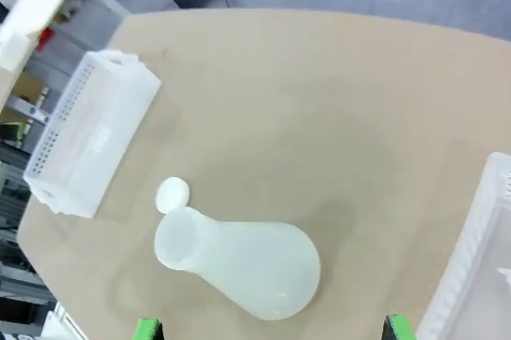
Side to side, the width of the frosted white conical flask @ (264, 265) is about 69 millimeters.
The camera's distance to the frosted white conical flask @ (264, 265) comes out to 329 millimeters.
